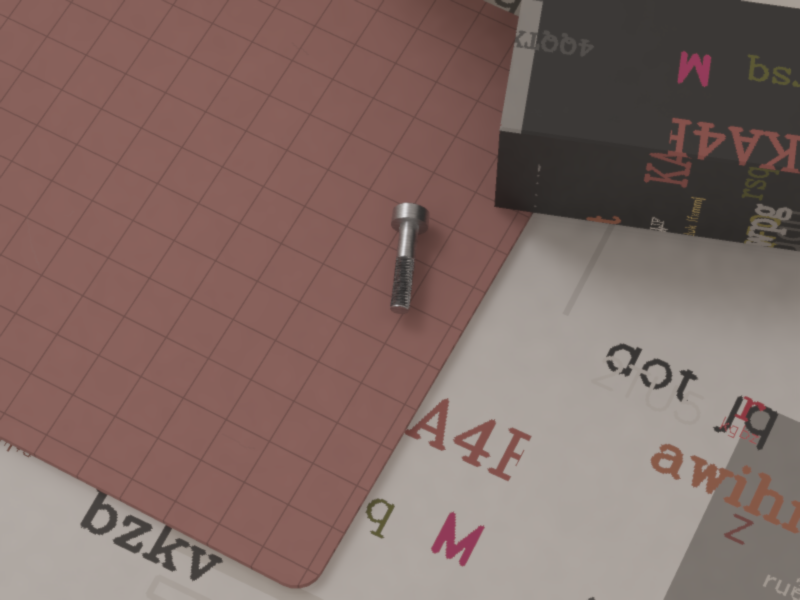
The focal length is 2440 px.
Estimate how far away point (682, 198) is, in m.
0.72
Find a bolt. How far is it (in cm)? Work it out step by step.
Pixel: (409, 231)
Edges: (399, 313), (412, 203)
Apparent size = sqrt((412 - 399)^2 + (313 - 203)^2) = 111 px
Physical size ≈ 3.5 cm
Depth = focal length * physical size / apparent size = 2440 * 3.5 / 111 = 76.9 cm
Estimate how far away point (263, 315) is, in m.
0.73
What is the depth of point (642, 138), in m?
0.70
